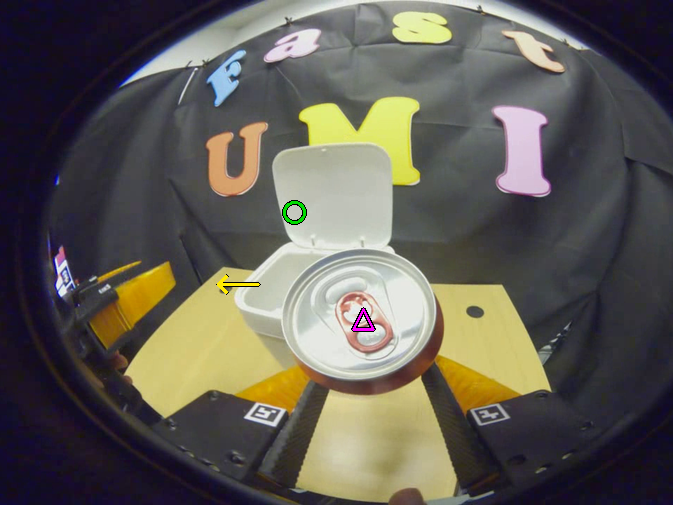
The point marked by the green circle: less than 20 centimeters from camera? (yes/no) No.
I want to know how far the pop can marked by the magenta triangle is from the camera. It's about 8.5 centimeters away.
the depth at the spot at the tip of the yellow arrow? 77.6 centimeters or so.
